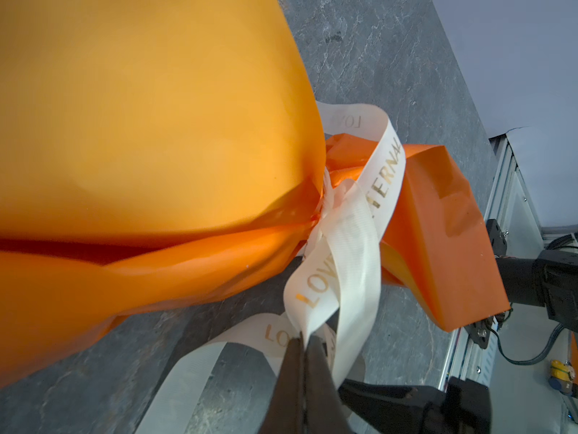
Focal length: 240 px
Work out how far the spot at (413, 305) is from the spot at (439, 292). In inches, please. It's about 5.4 inches.
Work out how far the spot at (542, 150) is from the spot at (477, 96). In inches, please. It's about 7.1 inches.
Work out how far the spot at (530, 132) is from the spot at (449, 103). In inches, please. It's about 10.7 inches.
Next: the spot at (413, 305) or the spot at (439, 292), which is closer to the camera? the spot at (439, 292)
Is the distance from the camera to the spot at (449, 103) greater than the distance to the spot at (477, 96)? nope
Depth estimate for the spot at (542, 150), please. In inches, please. Depth: 19.5 inches.
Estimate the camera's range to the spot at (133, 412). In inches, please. Close to 5.4 inches.
